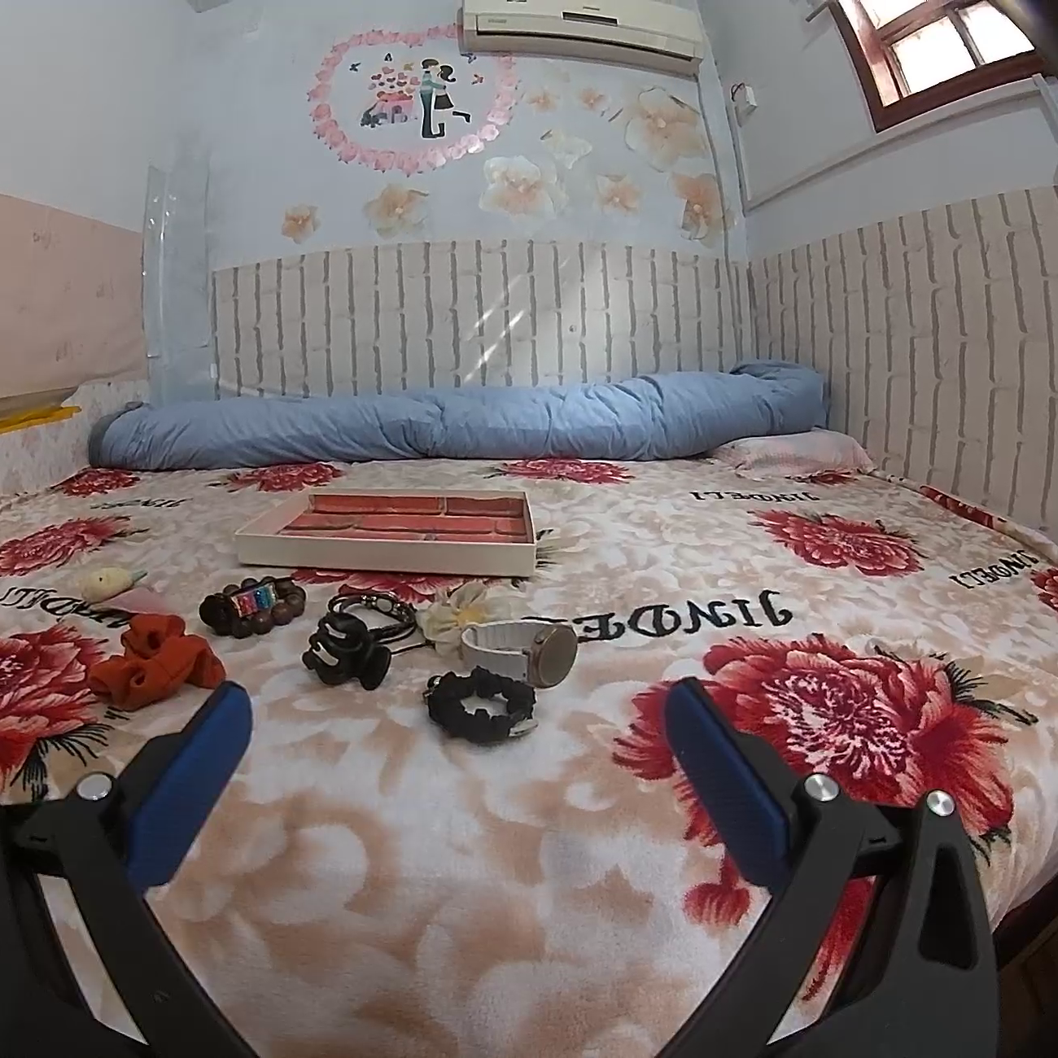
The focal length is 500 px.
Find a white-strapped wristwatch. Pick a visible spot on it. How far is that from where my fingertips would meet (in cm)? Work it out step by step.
Where the fingertips would meet: pixel (460, 672), depth: about 12.9 cm
White-strapped wristwatch: pixel (533, 652), depth: about 31.3 cm
Ahead = object depth - fingertip depth = 31.3 - 12.9 = 18.4 cm
Right of the fingertips: about 4.8 cm
Down from the fingertips: about 3.9 cm
Straight-line distance = sqrt(ahead^2 + right^2 + down^2) = sqrt(18.4^2 + 4.8^2 + 3.9^2) = 19.4 cm
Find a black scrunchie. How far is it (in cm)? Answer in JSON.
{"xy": [447, 692], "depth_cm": 27.9}
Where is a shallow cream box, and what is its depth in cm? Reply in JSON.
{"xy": [261, 545], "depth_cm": 53.0}
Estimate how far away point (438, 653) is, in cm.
36.1
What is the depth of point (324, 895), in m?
0.153
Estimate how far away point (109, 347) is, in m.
1.205
